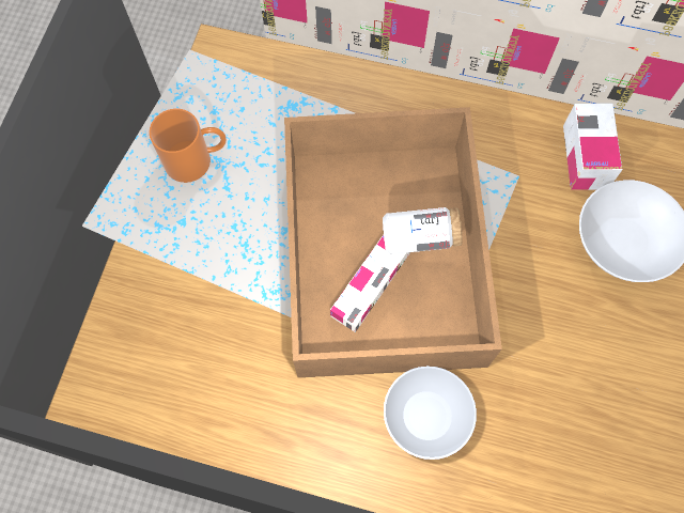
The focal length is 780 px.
Looking through the camera, the bowl seen at x=430, y=413 is about 1.20 m away.
Looking through the camera, the box seen at x=367, y=286 is about 1.23 m away.
Looking through the camera, the point at x=535, y=233 is about 1.31 m away.
Looking through the camera, the mug seen at x=180, y=136 is about 1.35 m away.
Looking through the camera, the point at x=21, y=487 is about 1.92 m away.
